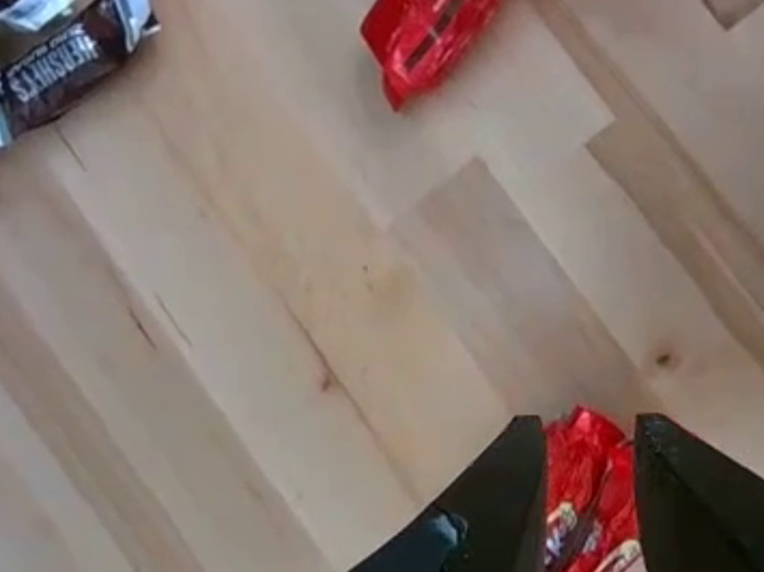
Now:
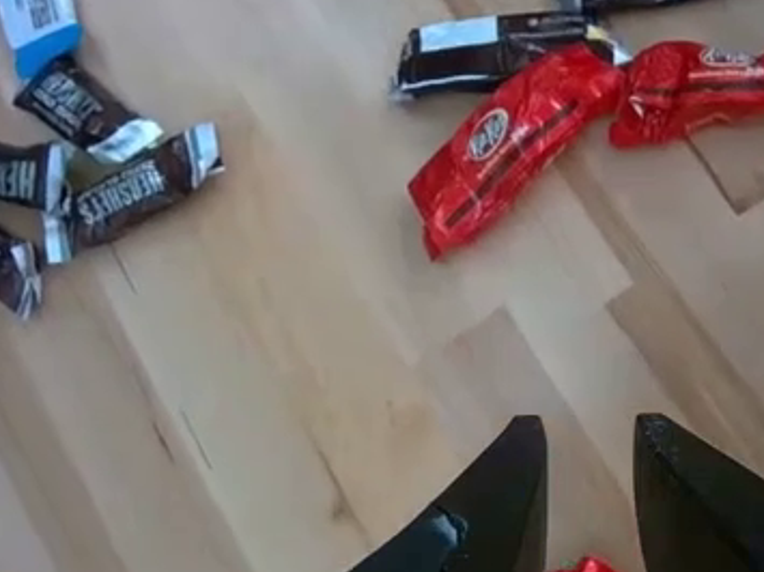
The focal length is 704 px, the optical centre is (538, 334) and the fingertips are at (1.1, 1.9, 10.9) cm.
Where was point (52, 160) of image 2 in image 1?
out of view
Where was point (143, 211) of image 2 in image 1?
[80, 84]
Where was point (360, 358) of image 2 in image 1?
[330, 223]
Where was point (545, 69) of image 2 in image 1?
out of view
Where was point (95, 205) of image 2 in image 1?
[27, 79]
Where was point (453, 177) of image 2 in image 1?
[407, 12]
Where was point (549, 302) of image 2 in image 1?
[525, 146]
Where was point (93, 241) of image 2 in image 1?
[34, 121]
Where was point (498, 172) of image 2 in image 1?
[456, 1]
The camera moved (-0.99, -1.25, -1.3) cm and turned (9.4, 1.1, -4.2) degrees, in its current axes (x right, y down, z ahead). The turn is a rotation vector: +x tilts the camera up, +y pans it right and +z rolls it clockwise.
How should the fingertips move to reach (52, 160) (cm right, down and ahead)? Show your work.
Same point in image 1: out of view, so can't triangulate
Depth by eye ≈ 26.8 cm
Right of the camera ≈ -18.8 cm
Down from the camera ≈ -6.7 cm
Offset = (right, down, depth) − fingertips = (-18.8, -6.7, 26.8) − (1.1, 1.9, 10.9) = (-19.9, -8.6, 15.9) cm
Between the fingers? no
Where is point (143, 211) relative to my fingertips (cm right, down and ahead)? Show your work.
Same point in image 1: (80, 84)
Lens distortion: small
With the camera's turn undone = (80, 84) rotated by (-9.4, -1.1, 4.2) degrees = (97, 174)
Parallax in x = 97 − 143 = -46 px
Pixels from centre = 97 − 538 = -441 px
Depth = (focal length × move right − pixels from centre × move ahead) / parallax = (704 × (-0.99) − (-441) × (-1.3)) / (-46) = (-696.96 − 573.3) / (-46) = -1270.26 / (-46) = 27.6 cm
Right of the camera ≈ -15.7 cm
Down from the camera ≈ -4.9 cm
Offset = (right, down, depth) − fingertips = (-15.7, -4.9, 27.6) − (1.1, 1.9, 10.9) = (-16.8, -6.8, 16.7) cm
Between the fingers? no
